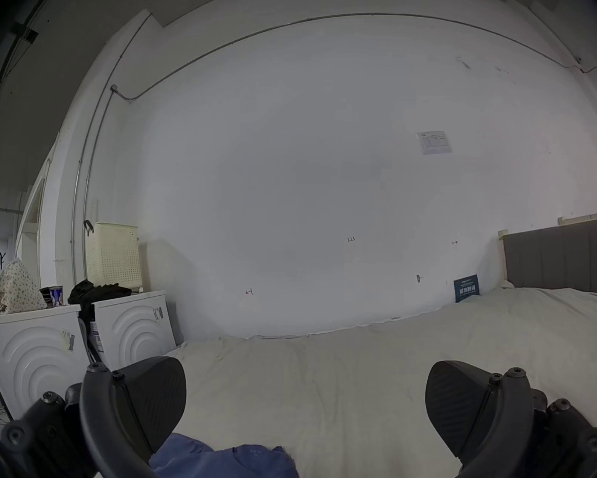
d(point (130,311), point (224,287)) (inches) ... 23.6
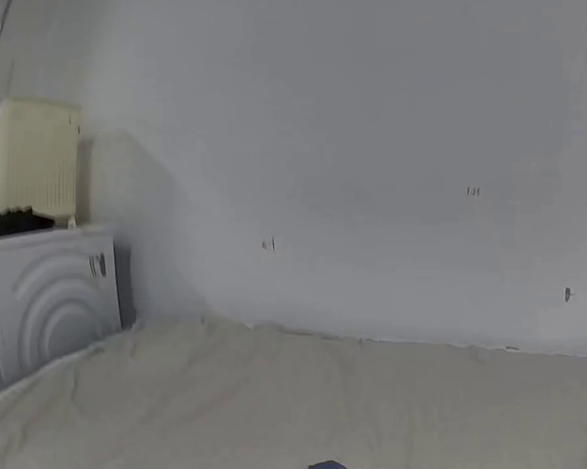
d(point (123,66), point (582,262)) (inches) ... 74.8
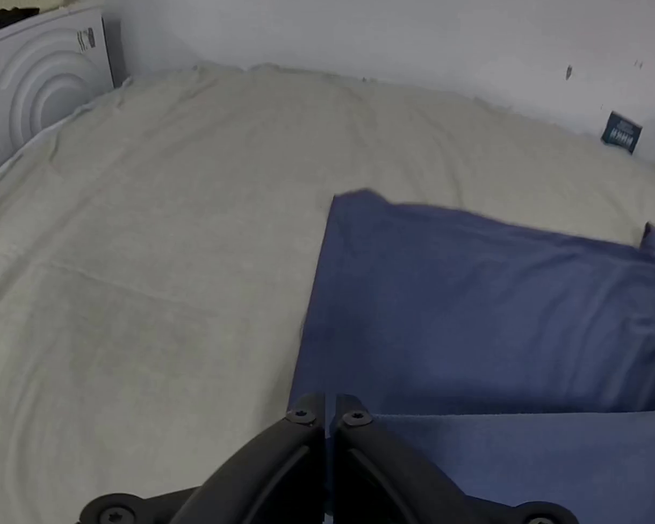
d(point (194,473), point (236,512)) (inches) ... 5.1
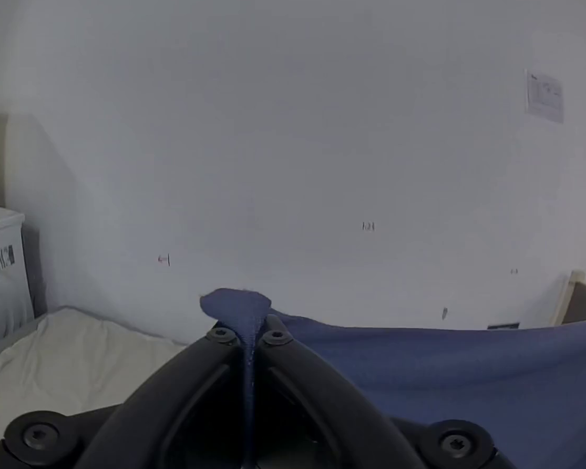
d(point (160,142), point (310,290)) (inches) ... 26.4
